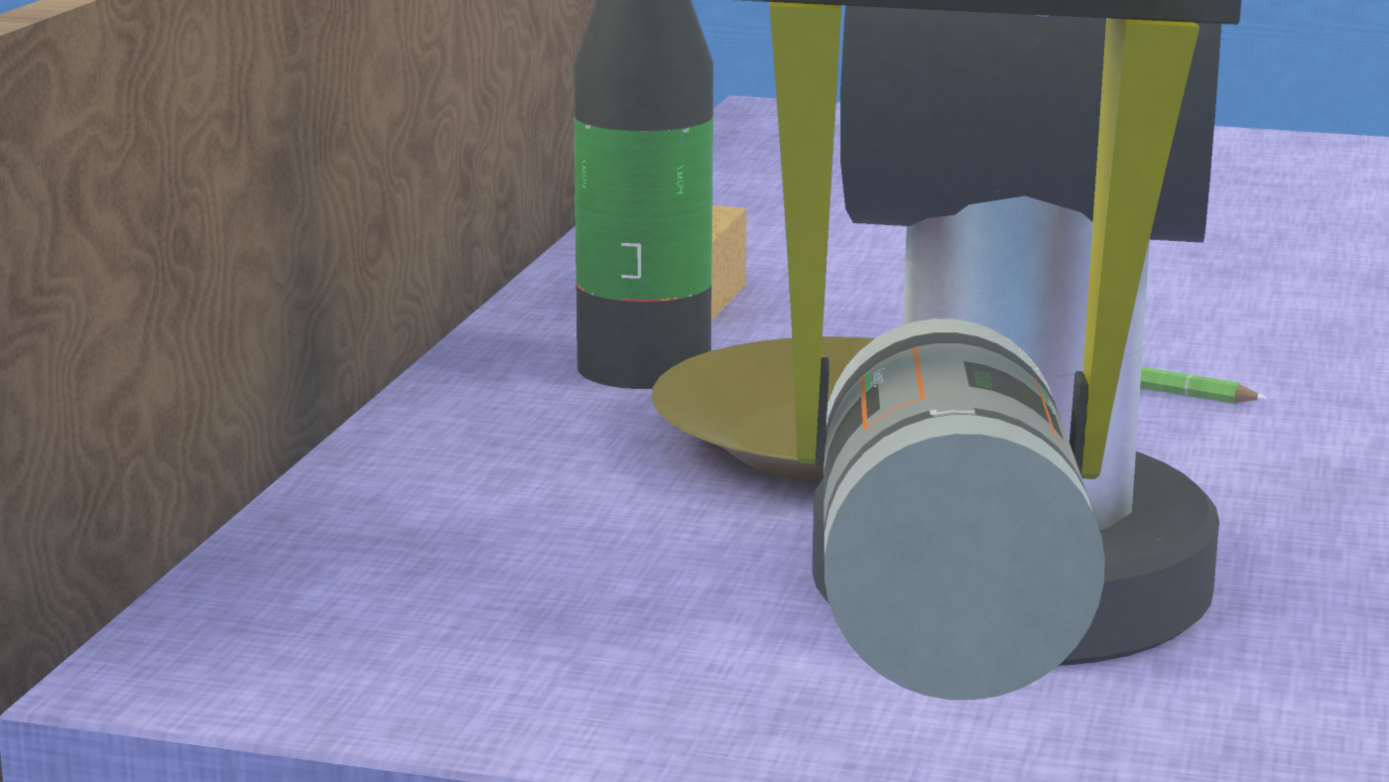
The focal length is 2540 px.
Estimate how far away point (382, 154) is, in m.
1.232
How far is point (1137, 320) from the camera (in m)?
0.852
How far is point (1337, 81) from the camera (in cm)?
467.1
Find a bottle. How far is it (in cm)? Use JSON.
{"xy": [955, 514], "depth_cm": 50.5}
